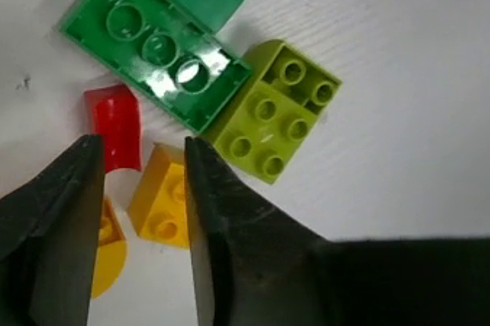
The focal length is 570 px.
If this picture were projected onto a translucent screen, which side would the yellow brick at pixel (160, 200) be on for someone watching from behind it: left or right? Right.
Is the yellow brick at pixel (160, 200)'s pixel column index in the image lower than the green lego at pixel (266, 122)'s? Yes.
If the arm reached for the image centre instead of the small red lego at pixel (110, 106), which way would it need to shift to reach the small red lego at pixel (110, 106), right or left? Left.
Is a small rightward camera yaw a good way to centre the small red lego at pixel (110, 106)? No.
